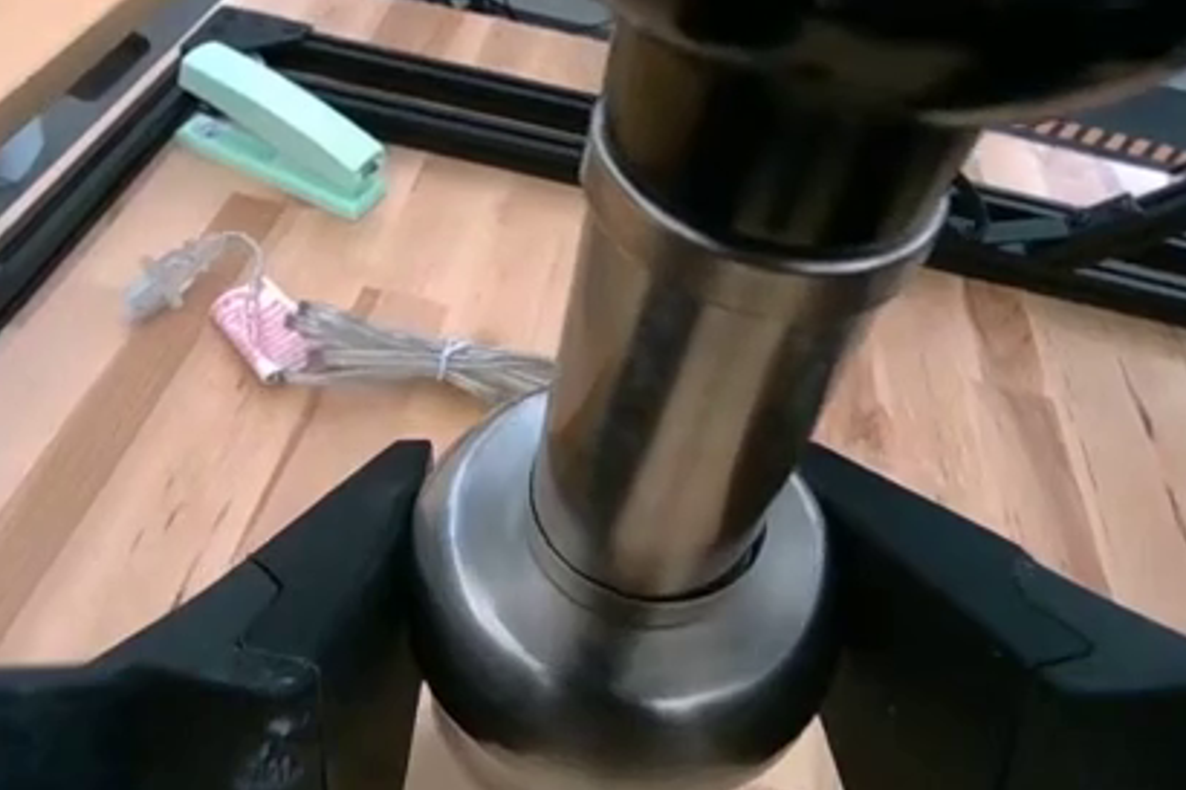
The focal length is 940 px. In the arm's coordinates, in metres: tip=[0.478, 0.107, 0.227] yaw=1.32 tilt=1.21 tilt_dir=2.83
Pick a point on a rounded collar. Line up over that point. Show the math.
Rounded collar: pixel (608, 626)
Where the gripper would land: below the picture
Error right in the picture ~ -0.006 m
Error up in the picture ~ -0.026 m, after correcting for the viewing angle (in raw pixels, the point is above the landing spot)
Picture right, in the arm's axes = (cos(yaw), sin(yaw)) = (cos(1.32), sin(1.32)) = (0.248, 0.969)
Picture up, in the arm's axes = (-sin(yaw), cos(yaw)) = (-0.969, 0.248)
Move = error right * picture right + error up * picture up = -0.006 * (0.248, 0.969) + (-0.026) * (-0.969, 0.248) = (0.024, -0.012) m
New position = tip + move = (0.478, 0.107) + (0.024, -0.012) = (0.502, 0.095) m
Length of the move = sqrt(0.024**2 + (-0.012)**2) = 0.027 m
Already lined up (within 0.02 m)? 0.027 >= 0.02, so no
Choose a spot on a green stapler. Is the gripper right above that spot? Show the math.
Green stapler: pixel (284, 114)
Where the gripper would land: below the picture
Error right in the picture ~ -0.104 m
Error up in the picture ~ 0.317 m
Picture right, in the arm's axes = (cos(yaw), sin(yaw)) = (cos(1.32), sin(1.32)) = (0.248, 0.969)
Picture up, in the arm's axes = (-sin(yaw), cos(yaw)) = (-0.969, 0.248)
Move = error right * picture right + error up * picture up = -0.104 * (0.248, 0.969) + 0.317 * (-0.969, 0.248) = (-0.333, -0.022) m
New position = tip + move = (0.478, 0.107) + (-0.333, -0.022) = (0.145, 0.085) m
Length of the move = sqrt((-0.333)**2 + (-0.022)**2) = 0.334 m
Lined up (within 0.02 m)? 0.334 >= 0.02, so no
